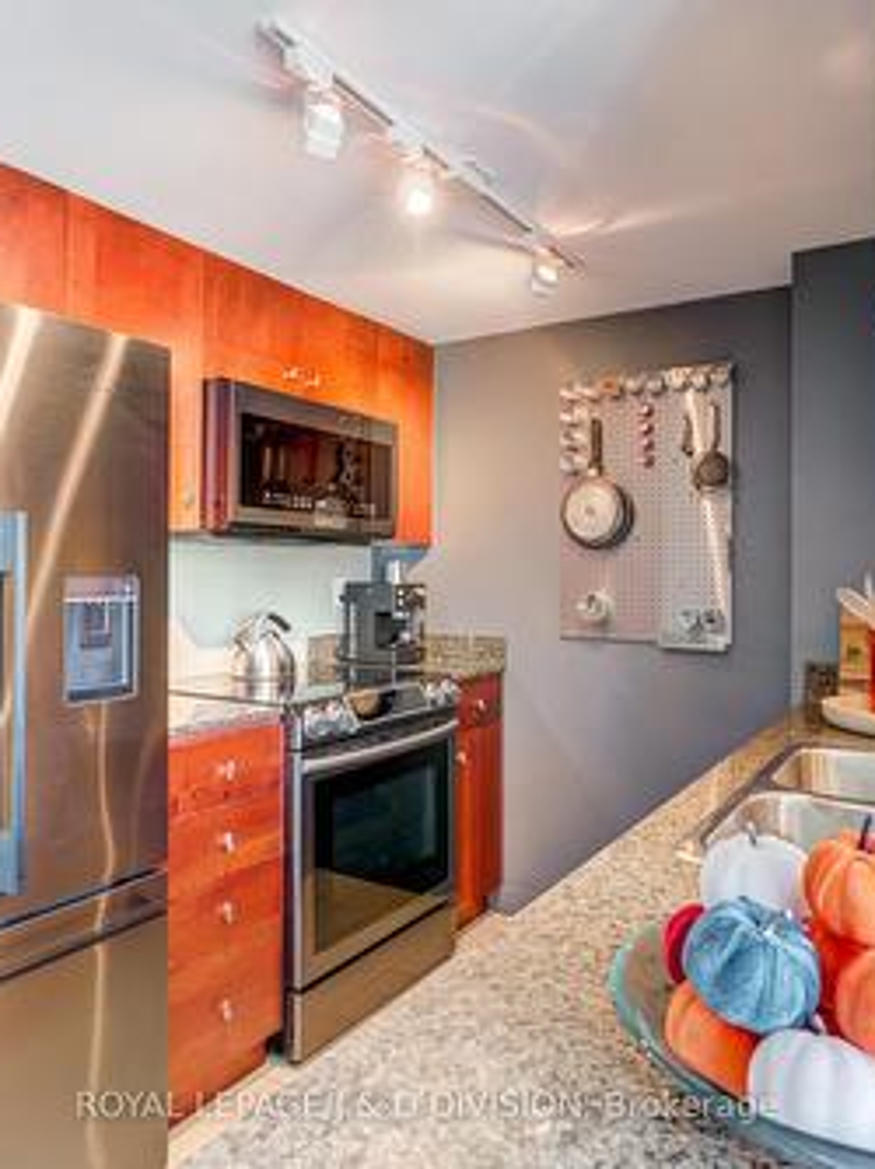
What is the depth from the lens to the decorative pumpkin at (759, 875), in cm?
62.2
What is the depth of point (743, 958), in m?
0.510
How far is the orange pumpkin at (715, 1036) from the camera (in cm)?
54.0
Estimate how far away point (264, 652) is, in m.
2.580
